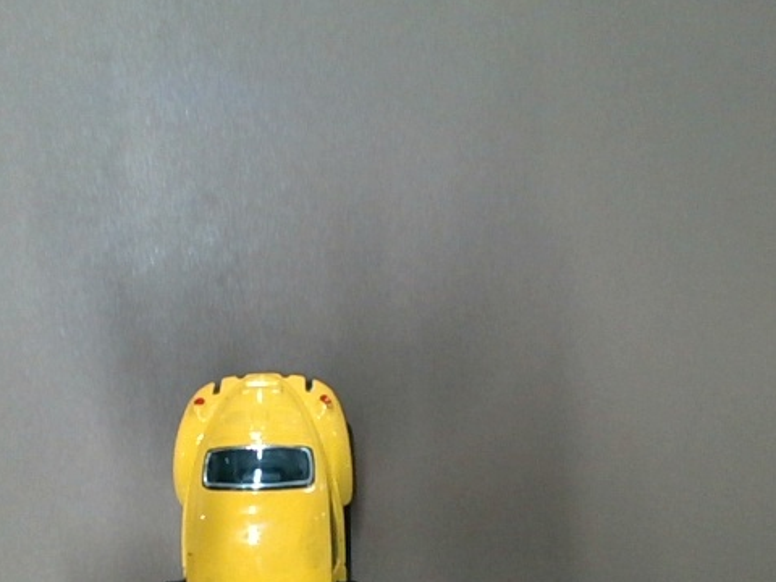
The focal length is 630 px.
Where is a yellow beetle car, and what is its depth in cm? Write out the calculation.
Location: (262, 445)
Edges: (183, 567), (346, 567)
Size in the image = 346 - 183 = 163 px
Actual size ~ 4.0 cm
Distance = focal length * actual size / size in the image = 630 * 4.0 / 163 = 15.5 cm
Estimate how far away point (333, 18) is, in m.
0.17
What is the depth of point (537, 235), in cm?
17.7
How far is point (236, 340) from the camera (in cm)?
17.5
